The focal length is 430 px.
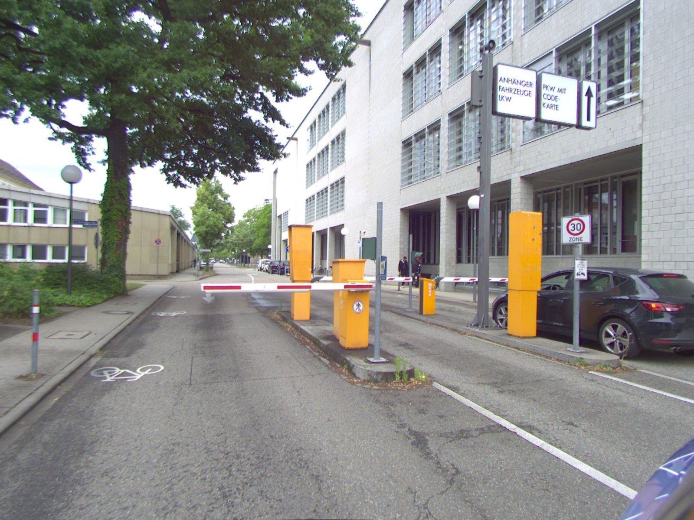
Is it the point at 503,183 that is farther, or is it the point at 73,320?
the point at 503,183

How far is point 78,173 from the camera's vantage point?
12284 mm

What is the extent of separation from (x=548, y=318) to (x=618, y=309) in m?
1.41

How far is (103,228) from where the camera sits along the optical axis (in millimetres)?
15072

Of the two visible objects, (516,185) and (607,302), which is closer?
(607,302)

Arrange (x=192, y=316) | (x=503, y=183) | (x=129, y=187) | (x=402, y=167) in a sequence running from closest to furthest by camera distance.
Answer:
(x=192, y=316) < (x=129, y=187) < (x=503, y=183) < (x=402, y=167)

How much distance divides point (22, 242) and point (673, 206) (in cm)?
3616

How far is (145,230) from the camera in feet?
105

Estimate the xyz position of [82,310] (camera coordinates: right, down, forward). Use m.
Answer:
(-6.76, 1.25, 10.69)

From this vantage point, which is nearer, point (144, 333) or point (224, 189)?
point (144, 333)

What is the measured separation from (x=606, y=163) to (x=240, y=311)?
13043 millimetres

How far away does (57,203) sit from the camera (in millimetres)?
30076

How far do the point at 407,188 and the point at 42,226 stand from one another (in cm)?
2567

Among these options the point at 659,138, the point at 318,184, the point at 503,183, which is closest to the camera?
the point at 659,138

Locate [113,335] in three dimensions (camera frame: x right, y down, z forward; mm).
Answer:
(-4420, 1375, 7951)

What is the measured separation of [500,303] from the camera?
9.97 m

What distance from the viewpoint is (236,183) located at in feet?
73.4

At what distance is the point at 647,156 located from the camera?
40.6ft

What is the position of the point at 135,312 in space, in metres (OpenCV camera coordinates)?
(-5.56, 1.33, 11.09)

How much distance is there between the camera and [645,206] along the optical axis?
12390 millimetres

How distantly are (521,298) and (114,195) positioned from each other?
13878 mm

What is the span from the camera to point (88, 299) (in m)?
12.1

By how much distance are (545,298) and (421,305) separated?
380 cm
